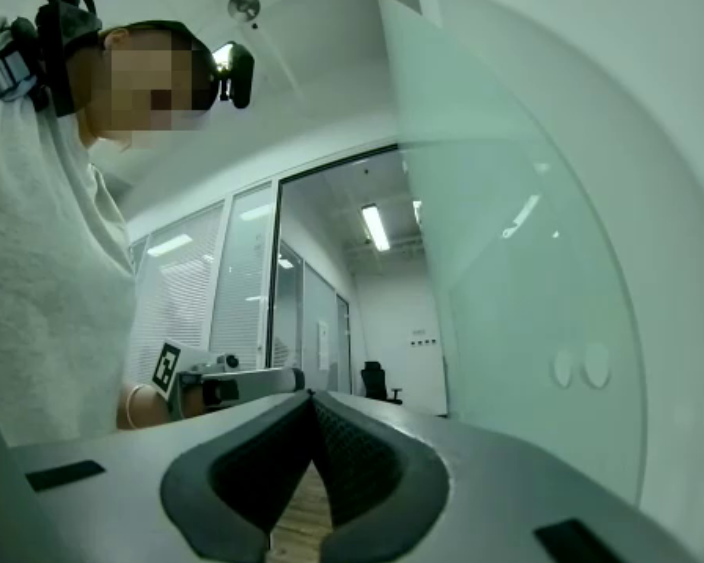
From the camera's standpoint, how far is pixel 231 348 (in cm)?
120.1

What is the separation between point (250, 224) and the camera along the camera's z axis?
142.7 cm

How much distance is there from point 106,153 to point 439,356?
5954 millimetres

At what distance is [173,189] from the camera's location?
1.915 metres

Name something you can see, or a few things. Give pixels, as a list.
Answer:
- fittings [596, 367]

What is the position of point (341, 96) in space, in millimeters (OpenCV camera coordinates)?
(-29, -1430, 1558)

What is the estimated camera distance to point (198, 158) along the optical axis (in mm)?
1932

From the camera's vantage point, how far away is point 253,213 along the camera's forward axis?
144.8 centimetres

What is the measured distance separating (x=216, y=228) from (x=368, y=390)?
355.6cm

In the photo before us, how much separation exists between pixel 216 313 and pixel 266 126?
161.1 centimetres

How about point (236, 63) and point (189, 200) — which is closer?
point (236, 63)

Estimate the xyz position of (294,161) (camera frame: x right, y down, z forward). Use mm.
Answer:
(-371, -823, 1467)

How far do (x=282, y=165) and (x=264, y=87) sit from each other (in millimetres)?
1170

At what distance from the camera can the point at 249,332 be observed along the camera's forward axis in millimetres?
1201

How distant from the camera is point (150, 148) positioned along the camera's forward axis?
2.067m

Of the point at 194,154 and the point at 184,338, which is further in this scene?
the point at 194,154

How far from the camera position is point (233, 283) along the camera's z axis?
4.355 ft
